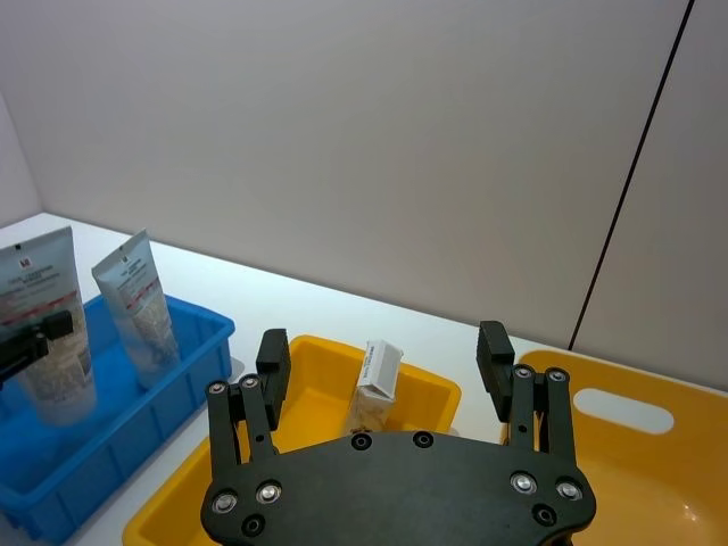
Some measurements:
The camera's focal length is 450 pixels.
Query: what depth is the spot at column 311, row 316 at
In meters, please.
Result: I'd estimate 0.612 meters.
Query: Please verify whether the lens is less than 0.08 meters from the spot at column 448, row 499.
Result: No
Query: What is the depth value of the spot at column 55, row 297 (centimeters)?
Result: It's 33.2 centimeters away.
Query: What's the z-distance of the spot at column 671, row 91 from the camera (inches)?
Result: About 16.3 inches from the camera.
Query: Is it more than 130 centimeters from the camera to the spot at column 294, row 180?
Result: No
